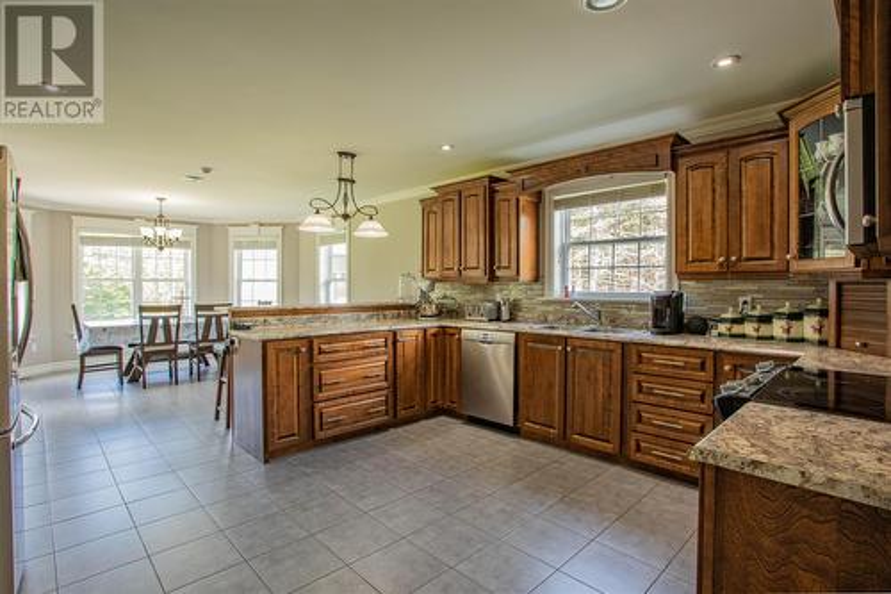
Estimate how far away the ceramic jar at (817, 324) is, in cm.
271.1
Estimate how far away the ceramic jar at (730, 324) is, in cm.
308.1
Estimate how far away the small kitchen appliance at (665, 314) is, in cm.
328.5
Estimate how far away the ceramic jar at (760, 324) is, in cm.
296.7
